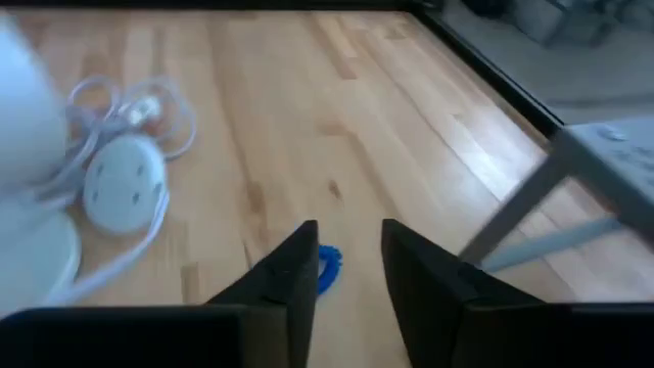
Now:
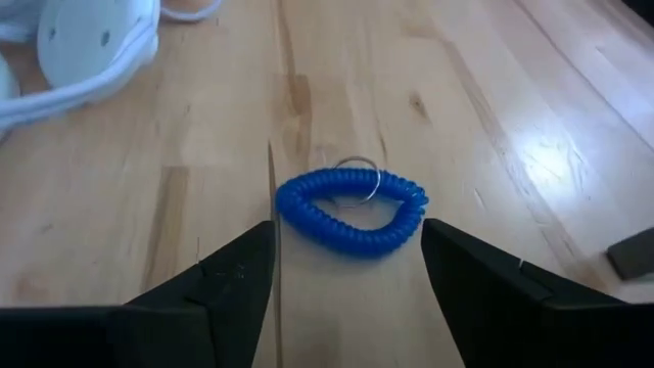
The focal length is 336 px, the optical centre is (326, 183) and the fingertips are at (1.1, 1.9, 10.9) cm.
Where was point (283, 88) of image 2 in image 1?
[244, 193]
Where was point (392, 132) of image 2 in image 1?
[319, 213]
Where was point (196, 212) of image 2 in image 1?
[207, 291]
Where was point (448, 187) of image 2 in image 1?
[356, 246]
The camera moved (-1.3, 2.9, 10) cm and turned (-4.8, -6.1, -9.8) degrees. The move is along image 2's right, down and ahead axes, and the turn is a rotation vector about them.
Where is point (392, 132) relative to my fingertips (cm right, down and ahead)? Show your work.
In image 1: (319, 213)
Lens distortion: small
Without the rotation = (319, 213) rotated by (4.8, 6.1, 9.8) degrees = (352, 186)
Shift in y = 186 - 132 = 54 px
Pixels from centre = 186 - 183 = 3 px
Depth = (focal length · move down - pixels from centre · move ahead) / shift = (336 · 2.9 - 3 · 10) / 54 = (974.4 - 30) / 54 = 944.4 / 54 = 17.5 cm
Right of the camera = (x - centre x) · depth / focal length = (392 - 326) · 17.5 / 336 = 3.4 cm
Down from the camera = (y - centre y) · depth / focal length = (132 - 183) · 17.5 / 336 = -2.7 cm
Offset = (right, down, depth) - fingertips = (3.4, -2.7, 17.5) - (1.1, 1.9, 10.9) = (2.3, -4.6, 6.6) cm
Between the fingers? no
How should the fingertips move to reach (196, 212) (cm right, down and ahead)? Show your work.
In image 1: (207, 291)
Lens distortion: small
Without the rotation = (207, 291) rotated by (4.8, 6.1, 9.8) degrees = (235, 240)
Shift in x = 235 - 196 = 39 px
Pixels from centre = 235 - 326 = -91 px
Depth = (focal length · move right - pixels from centre · move ahead) / shift = (336 · (-1.3) - (-91) · 10) / 39 = (-436.8 - (-910)) / 39 = 473.2 / 39 = 12.1 cm
Right of the camera = (x - centre x) · depth / focal length = (196 - 326) · 12.1 / 336 = -4.7 cm
Down from the camera = (y - centre y) · depth / focal length = (212 - 183) · 12.1 / 336 = 1.0 cm
Offset = (right, down, depth) - fingertips = (-4.7, 1.0, 12.1) - (1.1, 1.9, 10.9) = (-5.8, -0.9, 1.2) cm
Between the fingers? no
